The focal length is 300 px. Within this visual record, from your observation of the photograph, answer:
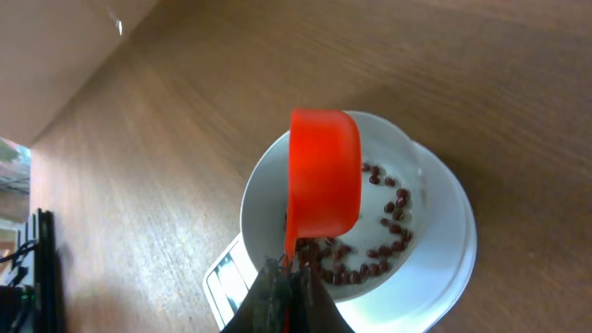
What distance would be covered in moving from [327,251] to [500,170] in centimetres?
14.0

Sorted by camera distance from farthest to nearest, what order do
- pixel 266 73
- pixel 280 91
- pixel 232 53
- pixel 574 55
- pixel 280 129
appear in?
1. pixel 232 53
2. pixel 266 73
3. pixel 280 91
4. pixel 280 129
5. pixel 574 55

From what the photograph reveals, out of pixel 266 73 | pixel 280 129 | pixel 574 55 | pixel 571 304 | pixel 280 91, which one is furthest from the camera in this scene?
pixel 266 73

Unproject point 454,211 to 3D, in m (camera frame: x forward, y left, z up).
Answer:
(0.186, -0.101, -0.028)

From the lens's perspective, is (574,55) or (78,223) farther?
(78,223)

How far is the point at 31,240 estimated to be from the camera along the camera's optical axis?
0.485 meters

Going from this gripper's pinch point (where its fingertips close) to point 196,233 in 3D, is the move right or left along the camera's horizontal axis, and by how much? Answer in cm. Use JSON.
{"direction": "left", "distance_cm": 11.0}

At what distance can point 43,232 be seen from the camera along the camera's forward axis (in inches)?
19.69

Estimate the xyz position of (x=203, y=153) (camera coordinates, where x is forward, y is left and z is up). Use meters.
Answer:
(0.402, 0.121, 0.017)

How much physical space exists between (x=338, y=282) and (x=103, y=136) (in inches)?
22.53

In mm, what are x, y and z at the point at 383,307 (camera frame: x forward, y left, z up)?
(182, -55, -86)

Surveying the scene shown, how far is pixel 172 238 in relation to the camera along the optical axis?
357 millimetres

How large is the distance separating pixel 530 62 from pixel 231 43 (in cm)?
40.5

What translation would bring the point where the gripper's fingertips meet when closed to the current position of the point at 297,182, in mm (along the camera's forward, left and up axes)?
(13, -2, 29)

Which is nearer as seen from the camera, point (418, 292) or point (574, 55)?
point (418, 292)

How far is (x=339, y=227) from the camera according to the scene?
111mm

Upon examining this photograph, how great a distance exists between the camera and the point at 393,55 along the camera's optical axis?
1.035ft

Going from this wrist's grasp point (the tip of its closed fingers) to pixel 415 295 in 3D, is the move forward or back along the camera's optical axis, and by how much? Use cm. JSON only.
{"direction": "forward", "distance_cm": 8.2}

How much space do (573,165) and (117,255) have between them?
48.0 centimetres

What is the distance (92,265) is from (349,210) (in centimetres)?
44.2

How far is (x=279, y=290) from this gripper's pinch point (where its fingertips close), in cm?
2.3

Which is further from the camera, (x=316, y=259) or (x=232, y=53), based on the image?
(x=232, y=53)

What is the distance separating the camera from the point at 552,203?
19.5cm

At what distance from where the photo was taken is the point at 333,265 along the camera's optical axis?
20.1 centimetres

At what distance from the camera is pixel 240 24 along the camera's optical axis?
1.666ft

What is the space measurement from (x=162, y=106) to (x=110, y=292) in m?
0.297

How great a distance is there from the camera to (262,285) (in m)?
0.073
